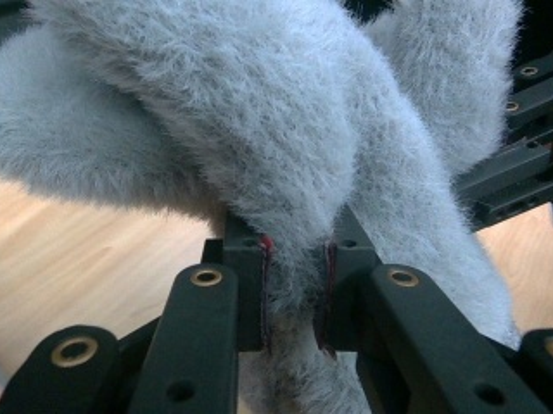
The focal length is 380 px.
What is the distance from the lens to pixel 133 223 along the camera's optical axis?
1.036 feet

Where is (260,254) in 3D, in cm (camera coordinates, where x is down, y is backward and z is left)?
(1.0, -7.8, 0.4)

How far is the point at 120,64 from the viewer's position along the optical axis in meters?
0.073

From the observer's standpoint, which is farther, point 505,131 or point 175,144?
point 505,131

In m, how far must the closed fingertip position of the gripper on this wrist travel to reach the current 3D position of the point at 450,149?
0.057

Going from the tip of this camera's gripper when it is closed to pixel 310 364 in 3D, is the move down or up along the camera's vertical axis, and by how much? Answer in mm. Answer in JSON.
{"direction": "down", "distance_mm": 28}

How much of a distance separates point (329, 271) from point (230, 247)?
0.072ft

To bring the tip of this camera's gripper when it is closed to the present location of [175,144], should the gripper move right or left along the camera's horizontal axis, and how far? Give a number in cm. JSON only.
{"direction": "left", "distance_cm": 2.4}

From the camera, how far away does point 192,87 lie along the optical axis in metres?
0.072

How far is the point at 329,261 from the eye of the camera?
8.2 cm

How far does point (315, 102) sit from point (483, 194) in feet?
0.237

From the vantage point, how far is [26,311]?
25.2cm

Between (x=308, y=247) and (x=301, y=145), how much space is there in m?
0.022

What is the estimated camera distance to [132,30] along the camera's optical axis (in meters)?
0.069

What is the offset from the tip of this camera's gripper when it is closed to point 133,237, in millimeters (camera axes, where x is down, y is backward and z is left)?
(18, -194, 121)

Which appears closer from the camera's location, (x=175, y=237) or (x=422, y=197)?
(x=422, y=197)

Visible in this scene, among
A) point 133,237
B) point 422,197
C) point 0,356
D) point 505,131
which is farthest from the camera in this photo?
point 133,237

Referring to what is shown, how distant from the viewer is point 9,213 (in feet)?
0.964

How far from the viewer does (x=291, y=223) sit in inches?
3.23

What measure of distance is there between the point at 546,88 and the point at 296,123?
4.25 inches

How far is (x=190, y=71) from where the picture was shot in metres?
0.071

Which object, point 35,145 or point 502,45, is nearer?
point 35,145

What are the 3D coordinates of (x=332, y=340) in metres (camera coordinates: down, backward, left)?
(0.029, -0.082, -0.012)

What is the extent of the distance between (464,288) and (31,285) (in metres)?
0.284

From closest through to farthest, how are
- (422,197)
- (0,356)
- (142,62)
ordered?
(142,62)
(422,197)
(0,356)

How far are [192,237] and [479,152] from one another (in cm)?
24.7

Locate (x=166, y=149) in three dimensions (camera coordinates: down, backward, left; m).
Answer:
(-0.014, -0.087, 0.026)
